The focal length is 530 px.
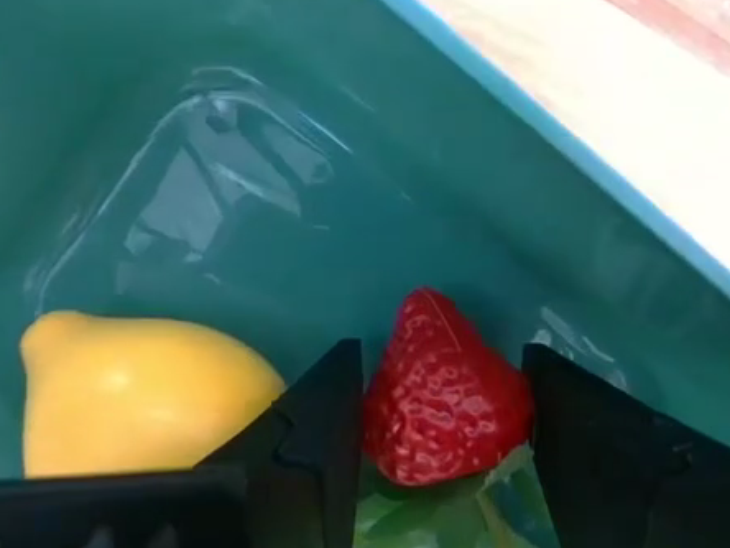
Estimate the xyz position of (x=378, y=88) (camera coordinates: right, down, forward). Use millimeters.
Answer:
(3, -37, 106)

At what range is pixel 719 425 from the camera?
4.32 inches

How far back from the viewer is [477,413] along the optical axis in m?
0.083

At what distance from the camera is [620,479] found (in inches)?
2.52

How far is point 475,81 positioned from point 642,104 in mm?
36

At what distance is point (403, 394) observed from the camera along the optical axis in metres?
0.085

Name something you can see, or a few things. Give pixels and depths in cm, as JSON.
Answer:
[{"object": "yellow lemon", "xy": [140, 397], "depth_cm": 8.4}, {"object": "dark red strawberry", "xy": [441, 397], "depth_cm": 8.3}]

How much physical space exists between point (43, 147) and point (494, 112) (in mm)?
86

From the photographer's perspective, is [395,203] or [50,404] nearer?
[50,404]

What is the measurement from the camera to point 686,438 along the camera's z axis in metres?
0.064

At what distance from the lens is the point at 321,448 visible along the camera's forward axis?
0.066 m

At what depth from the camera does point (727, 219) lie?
0.362 feet

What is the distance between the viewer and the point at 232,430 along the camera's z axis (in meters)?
0.083

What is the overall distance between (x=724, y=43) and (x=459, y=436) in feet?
0.319

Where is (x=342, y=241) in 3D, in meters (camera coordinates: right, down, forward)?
(-0.004, -0.007, 0.112)

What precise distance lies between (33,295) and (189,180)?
1.61 inches

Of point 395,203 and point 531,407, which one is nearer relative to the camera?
point 531,407
